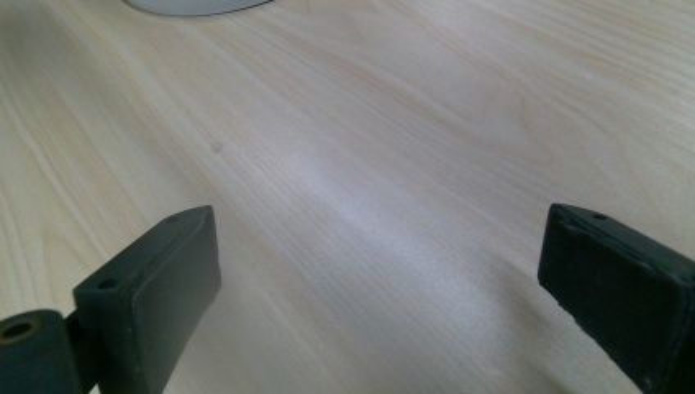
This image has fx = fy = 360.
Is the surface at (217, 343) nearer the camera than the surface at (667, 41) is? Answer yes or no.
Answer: yes
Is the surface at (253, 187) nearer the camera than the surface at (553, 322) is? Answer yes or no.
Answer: no
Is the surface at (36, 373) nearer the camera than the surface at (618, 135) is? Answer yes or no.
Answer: yes
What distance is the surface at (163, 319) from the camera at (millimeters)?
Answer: 68 mm
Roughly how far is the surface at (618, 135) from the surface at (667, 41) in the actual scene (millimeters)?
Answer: 54 mm
